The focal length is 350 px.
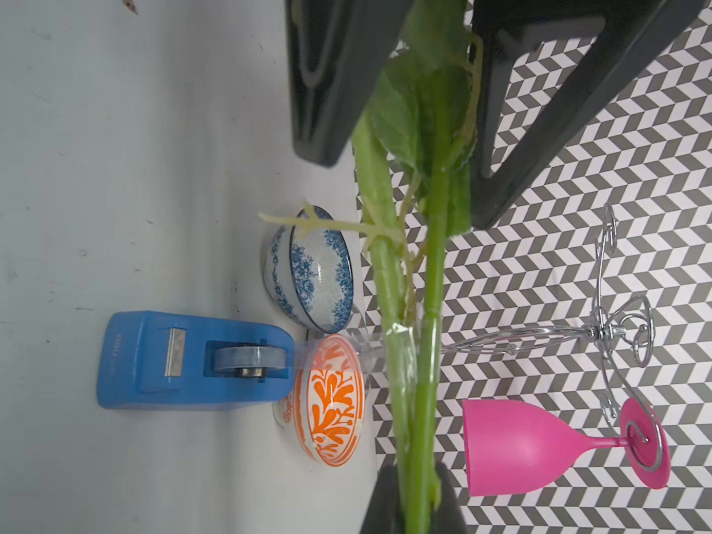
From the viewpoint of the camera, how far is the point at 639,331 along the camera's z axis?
0.436m

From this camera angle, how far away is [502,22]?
11.3cm

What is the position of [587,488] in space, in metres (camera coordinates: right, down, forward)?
(0.316, 0.283, 0.424)

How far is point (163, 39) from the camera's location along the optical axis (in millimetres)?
302

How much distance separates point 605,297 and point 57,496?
1.921ft

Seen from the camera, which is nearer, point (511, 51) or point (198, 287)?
point (511, 51)

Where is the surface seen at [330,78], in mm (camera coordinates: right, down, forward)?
(-4, -34, 70)

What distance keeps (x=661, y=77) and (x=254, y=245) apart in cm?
62.1

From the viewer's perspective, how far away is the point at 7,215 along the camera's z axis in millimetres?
190

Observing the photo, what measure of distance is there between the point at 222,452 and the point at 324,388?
107mm

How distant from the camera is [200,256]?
299mm

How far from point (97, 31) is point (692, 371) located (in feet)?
2.243

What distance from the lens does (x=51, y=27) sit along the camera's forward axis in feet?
0.739

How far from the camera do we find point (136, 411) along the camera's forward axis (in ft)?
0.752

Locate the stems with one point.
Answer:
(434, 289)

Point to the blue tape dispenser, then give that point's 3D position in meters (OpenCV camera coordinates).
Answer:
(174,360), at (-0.109, 0.055, 0.220)

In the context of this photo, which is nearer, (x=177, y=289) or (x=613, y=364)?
(x=177, y=289)

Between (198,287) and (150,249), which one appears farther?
(198,287)

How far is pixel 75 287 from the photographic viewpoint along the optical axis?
0.211 m
